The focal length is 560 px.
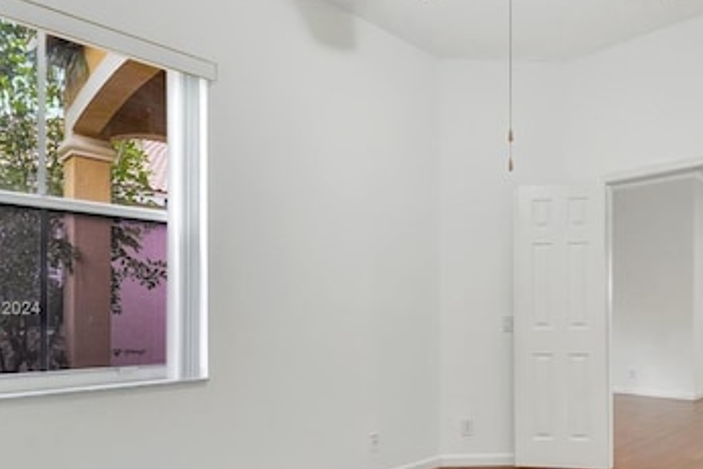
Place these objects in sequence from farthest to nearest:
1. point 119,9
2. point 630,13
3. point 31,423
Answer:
point 630,13 → point 119,9 → point 31,423

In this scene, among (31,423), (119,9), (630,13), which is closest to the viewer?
(31,423)

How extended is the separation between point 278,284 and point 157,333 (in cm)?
67

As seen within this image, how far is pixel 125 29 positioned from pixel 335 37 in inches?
50.2

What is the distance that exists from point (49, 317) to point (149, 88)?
1.21 m

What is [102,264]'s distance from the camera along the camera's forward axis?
282 cm

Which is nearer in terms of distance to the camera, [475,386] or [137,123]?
[137,123]

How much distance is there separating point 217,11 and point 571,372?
10.2 ft

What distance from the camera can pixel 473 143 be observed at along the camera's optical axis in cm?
423

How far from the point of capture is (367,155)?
12.5ft

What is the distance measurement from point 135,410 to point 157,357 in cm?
31

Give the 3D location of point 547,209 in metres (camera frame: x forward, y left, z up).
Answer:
(3.96, -1.44, 0.17)

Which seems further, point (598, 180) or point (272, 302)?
point (598, 180)

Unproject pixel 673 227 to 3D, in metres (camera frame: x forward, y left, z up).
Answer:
(6.99, -4.29, 0.10)

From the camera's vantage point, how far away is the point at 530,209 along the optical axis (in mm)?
3996

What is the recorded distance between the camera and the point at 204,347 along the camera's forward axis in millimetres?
2939

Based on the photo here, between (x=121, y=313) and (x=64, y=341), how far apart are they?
0.27 metres

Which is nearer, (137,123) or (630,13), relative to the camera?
(137,123)

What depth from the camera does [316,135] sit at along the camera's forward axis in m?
3.54

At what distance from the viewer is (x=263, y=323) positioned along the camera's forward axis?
317 centimetres

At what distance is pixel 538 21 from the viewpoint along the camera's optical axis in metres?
3.76

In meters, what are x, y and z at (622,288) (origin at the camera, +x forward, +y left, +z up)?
(7.43, -3.85, -0.76)

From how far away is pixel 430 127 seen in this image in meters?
4.23
